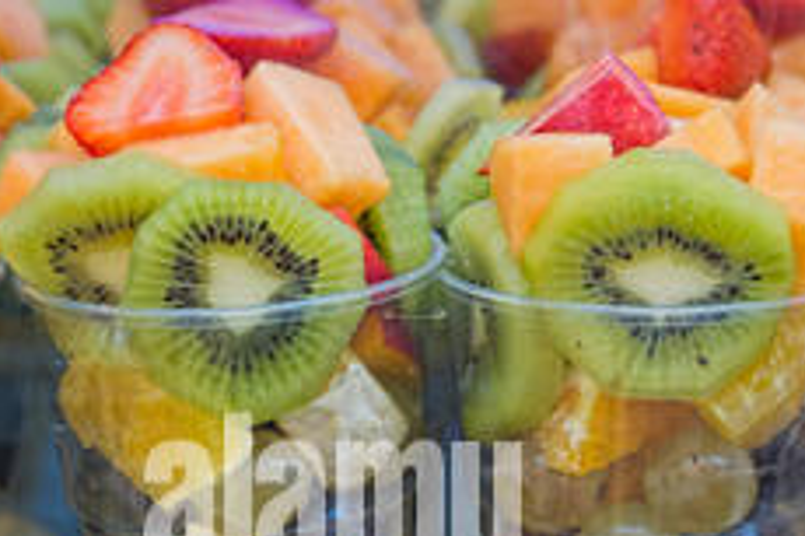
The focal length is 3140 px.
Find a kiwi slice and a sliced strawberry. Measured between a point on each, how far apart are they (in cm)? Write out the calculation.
Kiwi slice: at (663, 268), depth ≈ 64.1 cm
Sliced strawberry: at (159, 92), depth ≈ 65.3 cm
Gap across the image ≈ 11.0 cm
Depth gap = 65.3 - 64.1 = 1.2 cm
Total distance = √(gap across the image² + depth gap²) = √(11.0² + 1.2²) = 11.1 cm
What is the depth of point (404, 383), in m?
0.659
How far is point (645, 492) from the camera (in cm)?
64.8
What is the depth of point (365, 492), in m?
0.658
